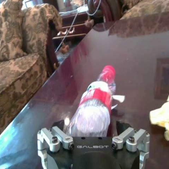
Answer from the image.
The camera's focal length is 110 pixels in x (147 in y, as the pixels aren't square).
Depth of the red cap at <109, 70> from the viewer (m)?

0.272 meters.

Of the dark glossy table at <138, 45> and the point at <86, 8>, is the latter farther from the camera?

Yes.

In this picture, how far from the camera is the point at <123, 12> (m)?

It's 1.135 meters away.

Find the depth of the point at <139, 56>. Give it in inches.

It's roughly 14.7 inches from the lens.

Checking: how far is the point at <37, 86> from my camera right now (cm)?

Close to 82.1 centimeters.

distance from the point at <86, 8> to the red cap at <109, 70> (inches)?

About 45.8 inches, straight-line.

